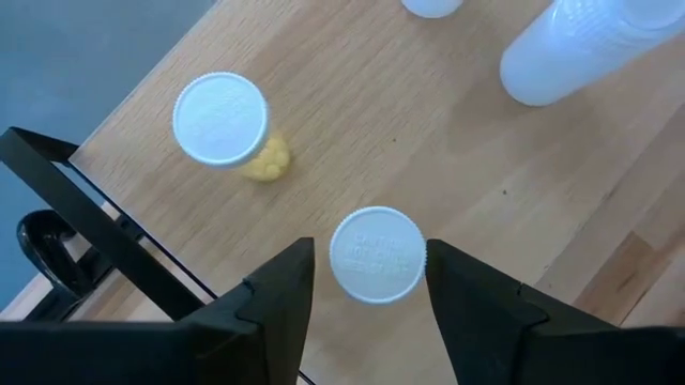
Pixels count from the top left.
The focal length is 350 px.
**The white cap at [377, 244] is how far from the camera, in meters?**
Approx. 0.093 m.

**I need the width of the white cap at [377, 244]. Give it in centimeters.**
Approx. 2.6 cm.

